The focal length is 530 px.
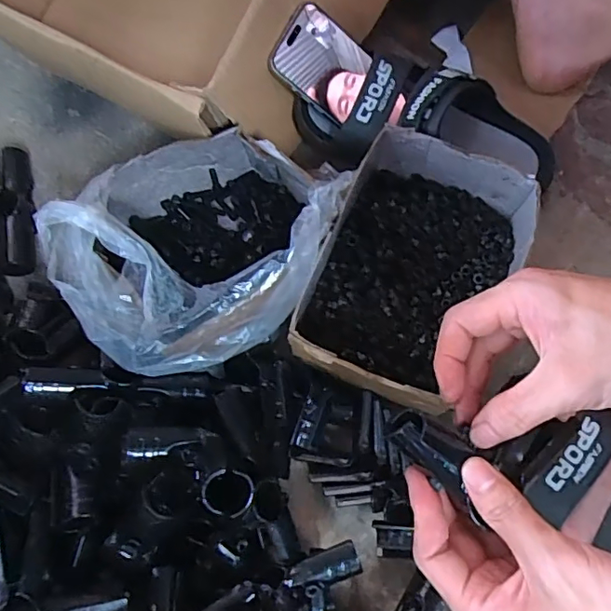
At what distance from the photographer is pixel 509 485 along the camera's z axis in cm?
27.4

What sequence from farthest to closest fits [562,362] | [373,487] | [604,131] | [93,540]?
[604,131] > [373,487] > [93,540] > [562,362]

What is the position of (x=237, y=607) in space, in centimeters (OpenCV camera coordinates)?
(-4.6, 20.5, 36.1)

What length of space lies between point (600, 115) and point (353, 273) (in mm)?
337

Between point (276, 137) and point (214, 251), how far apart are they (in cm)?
12.2

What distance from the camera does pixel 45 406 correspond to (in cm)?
38.8

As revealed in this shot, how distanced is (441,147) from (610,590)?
33.6cm

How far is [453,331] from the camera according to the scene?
297mm

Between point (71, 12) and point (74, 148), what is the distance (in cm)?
14.2

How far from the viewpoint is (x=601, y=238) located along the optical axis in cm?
51.8

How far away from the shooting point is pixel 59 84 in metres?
0.602

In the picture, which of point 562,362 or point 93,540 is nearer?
point 562,362

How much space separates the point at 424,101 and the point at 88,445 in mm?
384

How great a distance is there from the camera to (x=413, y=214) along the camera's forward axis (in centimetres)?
48.1

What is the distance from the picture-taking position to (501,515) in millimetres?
267

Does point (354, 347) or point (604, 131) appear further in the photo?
point (604, 131)

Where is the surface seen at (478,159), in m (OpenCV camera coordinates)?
(0.142, -0.120, 0.437)

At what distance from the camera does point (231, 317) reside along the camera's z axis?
1.249 feet

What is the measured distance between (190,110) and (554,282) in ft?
1.011

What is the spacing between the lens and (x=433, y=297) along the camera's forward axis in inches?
18.29

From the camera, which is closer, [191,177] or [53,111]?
[191,177]

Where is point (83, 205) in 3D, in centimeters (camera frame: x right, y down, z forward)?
(-17.0, -7.7, 40.7)

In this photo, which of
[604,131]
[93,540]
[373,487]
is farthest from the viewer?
[604,131]
